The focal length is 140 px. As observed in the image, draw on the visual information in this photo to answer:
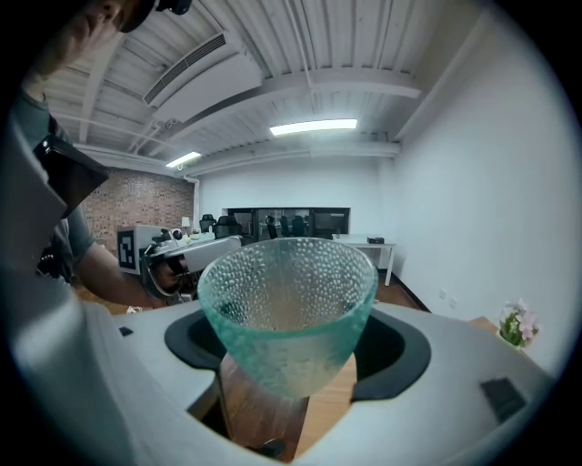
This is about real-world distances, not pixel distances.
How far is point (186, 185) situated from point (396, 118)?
5497 mm

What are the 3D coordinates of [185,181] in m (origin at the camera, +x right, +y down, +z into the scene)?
(-3.375, -1.524, 3.612)

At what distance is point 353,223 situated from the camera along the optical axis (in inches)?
113.10

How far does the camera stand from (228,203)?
12.063 feet

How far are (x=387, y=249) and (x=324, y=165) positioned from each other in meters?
2.239

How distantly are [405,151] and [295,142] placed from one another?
6.299 ft

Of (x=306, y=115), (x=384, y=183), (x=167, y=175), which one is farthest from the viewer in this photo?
(x=167, y=175)

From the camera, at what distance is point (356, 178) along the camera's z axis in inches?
107.72

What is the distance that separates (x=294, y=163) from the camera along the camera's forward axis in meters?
3.075

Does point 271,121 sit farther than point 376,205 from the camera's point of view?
No

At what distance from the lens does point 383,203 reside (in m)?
2.416

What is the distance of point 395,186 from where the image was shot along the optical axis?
7.035ft

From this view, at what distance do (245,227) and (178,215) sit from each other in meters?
2.200

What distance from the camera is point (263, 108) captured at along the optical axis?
1.759 meters

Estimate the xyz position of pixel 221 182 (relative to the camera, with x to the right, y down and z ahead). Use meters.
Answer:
(-2.037, -1.374, 3.661)

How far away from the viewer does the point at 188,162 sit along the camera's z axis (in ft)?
11.035

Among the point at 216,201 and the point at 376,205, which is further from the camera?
the point at 216,201

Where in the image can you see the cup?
(286, 305)
